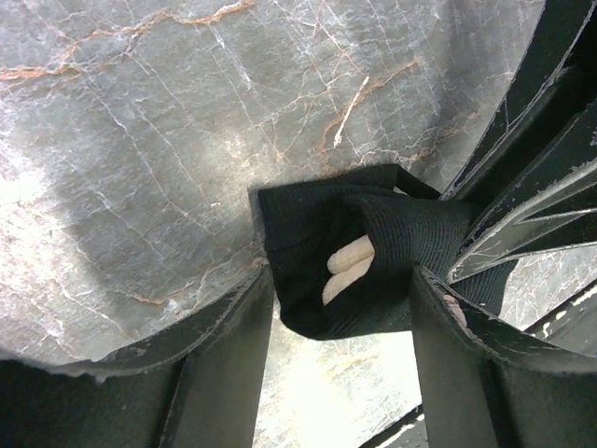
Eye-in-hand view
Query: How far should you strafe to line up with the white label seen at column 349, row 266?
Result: right by 0.4 cm
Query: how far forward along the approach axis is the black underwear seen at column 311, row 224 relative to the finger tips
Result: 2.1 cm
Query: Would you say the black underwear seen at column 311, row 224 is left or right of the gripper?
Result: left
